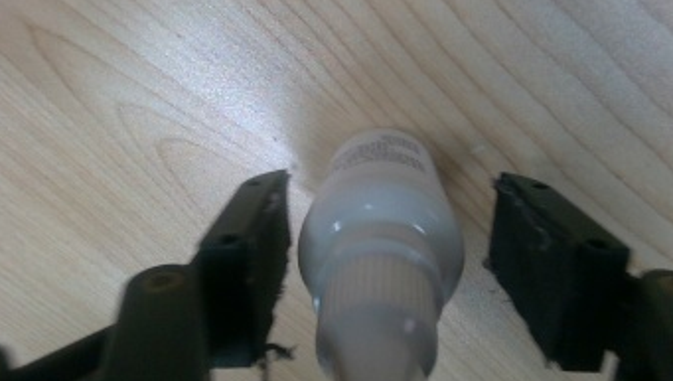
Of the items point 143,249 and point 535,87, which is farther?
point 143,249

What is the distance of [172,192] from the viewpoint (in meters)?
0.13

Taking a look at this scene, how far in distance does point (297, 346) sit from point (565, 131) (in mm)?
108

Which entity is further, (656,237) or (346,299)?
(656,237)

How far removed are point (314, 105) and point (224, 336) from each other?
0.221 feet

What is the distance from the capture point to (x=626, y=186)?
118 millimetres

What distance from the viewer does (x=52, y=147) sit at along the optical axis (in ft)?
0.43

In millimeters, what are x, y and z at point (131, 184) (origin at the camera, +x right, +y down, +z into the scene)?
(-63, -2, 133)

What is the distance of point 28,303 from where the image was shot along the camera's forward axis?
0.503ft

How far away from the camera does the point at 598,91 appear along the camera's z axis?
11.0 centimetres

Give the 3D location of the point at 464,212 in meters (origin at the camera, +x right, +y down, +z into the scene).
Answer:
(0.038, 0.006, 0.125)

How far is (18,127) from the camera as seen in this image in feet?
0.43

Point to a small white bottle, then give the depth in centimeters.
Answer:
(379, 235), 7.1 centimeters

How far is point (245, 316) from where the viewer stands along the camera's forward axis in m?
0.07

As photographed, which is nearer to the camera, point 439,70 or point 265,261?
point 265,261

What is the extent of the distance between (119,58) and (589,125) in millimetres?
131

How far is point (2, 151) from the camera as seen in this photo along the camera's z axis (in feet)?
0.44
